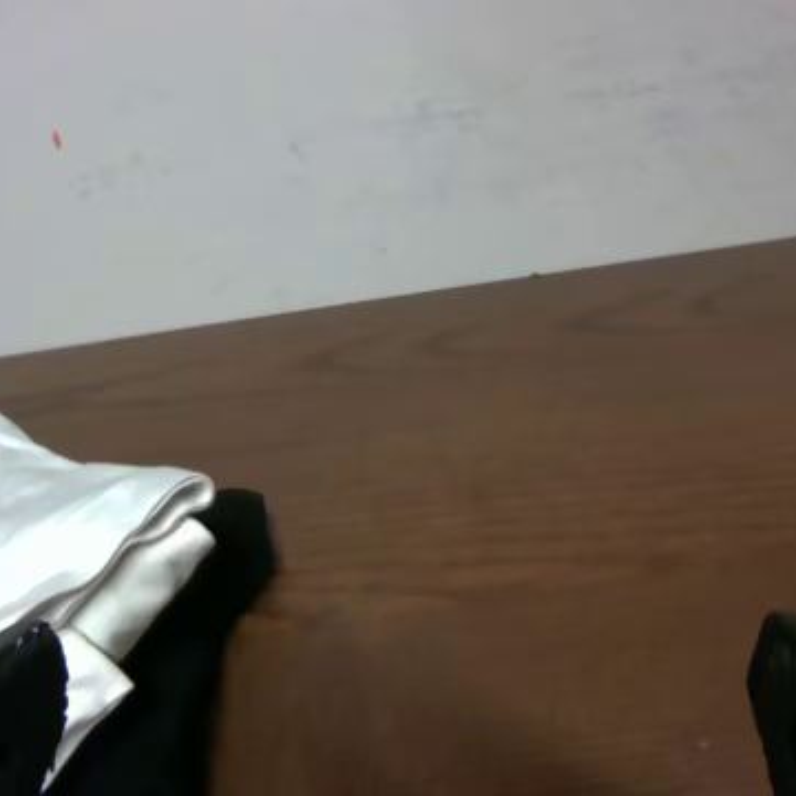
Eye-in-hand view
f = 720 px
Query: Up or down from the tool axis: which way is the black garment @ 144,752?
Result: down
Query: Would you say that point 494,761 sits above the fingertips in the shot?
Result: no
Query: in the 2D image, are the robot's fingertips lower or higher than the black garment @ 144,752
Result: higher
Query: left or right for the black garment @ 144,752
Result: left
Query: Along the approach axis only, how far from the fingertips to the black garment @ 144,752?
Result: 8.7 centimeters
